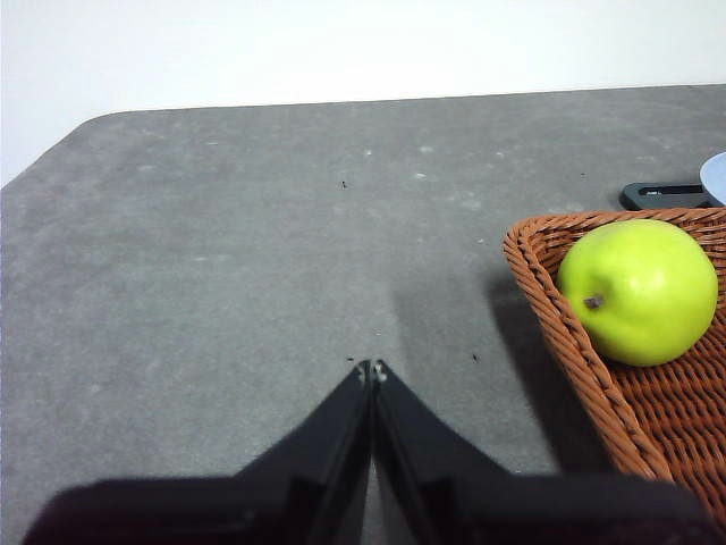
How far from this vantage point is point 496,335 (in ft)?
1.05

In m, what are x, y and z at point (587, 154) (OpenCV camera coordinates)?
(0.231, -0.127, 0.557)

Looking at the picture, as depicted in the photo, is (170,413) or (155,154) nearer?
(170,413)

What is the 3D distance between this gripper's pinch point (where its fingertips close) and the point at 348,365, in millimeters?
172

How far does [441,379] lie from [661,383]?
112 mm

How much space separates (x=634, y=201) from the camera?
0.45m

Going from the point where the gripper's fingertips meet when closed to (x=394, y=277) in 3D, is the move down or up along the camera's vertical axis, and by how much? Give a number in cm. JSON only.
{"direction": "up", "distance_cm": 2.4}

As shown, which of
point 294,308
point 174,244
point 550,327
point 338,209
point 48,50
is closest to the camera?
point 550,327

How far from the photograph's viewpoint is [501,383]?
287 mm

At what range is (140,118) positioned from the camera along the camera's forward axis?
2.302 feet

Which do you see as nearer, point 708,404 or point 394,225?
point 708,404

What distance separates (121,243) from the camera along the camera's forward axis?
42.5 centimetres

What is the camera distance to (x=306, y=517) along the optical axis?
2.44 inches

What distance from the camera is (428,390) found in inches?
11.19

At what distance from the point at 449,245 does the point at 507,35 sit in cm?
44.7

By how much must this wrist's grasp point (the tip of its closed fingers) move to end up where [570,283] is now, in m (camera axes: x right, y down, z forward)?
(0.099, -0.022, 0.124)

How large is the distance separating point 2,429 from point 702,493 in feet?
1.10

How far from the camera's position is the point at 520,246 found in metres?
0.28

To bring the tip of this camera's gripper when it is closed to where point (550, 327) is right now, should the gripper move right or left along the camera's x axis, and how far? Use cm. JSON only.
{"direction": "right", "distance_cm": 7.9}

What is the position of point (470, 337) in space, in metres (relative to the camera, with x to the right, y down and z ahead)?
(0.061, 0.040, 0.319)

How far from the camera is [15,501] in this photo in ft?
0.77

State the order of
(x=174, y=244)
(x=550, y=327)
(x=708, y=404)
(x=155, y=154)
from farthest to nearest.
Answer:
(x=155, y=154)
(x=174, y=244)
(x=708, y=404)
(x=550, y=327)

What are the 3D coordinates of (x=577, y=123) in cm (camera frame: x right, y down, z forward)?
(25.5, -18.6, 64.1)

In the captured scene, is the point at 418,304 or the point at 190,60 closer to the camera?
the point at 418,304

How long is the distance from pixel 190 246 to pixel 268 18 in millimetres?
405

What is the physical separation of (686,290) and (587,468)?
0.09m

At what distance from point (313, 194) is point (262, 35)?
320 mm
